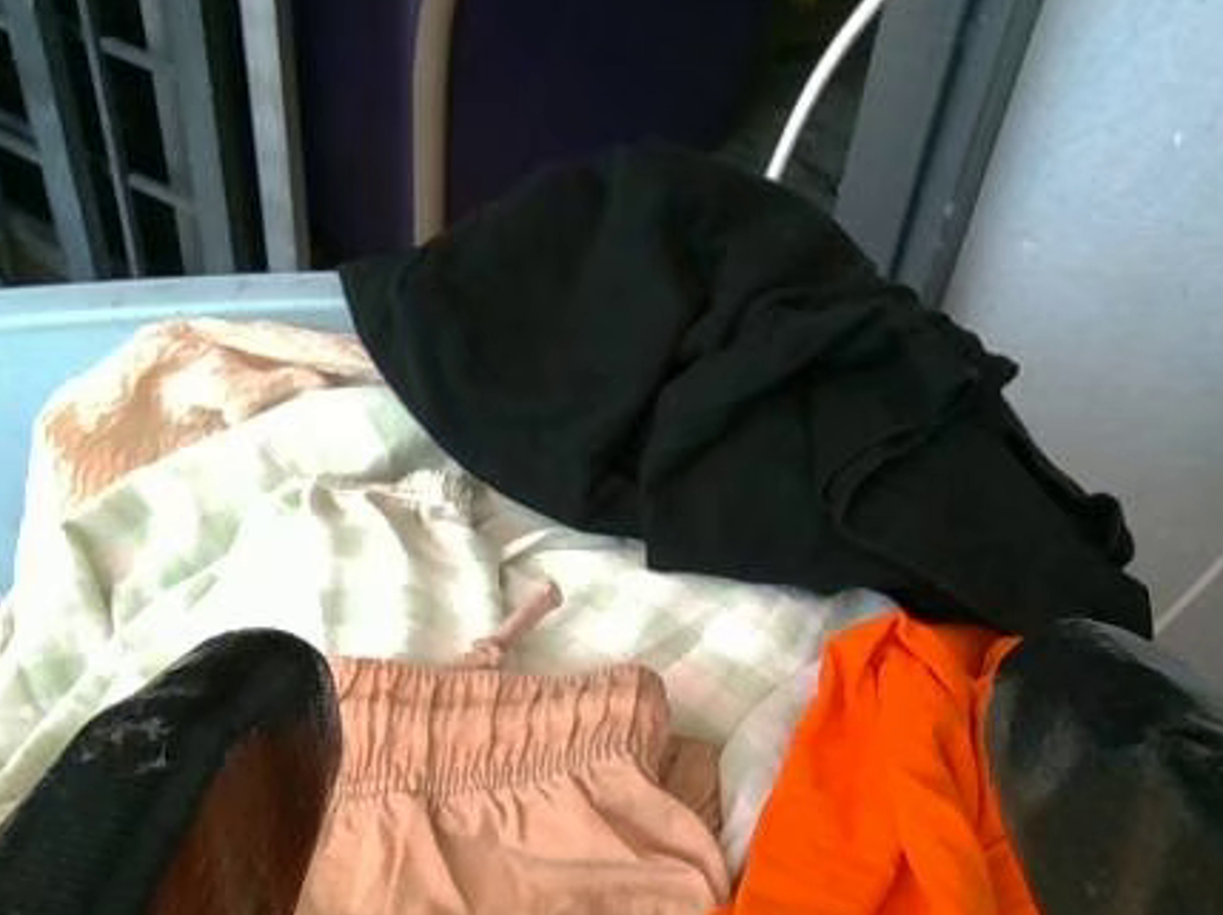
**Question:** If this photo were mirrored left to right, would the tan garment at 186,380 end up on the right half?
**Answer:** yes

**Question:** Pulling the tan garment at 186,380 toward the side edge of the photo it's farthest from: right or left?
**Answer:** right

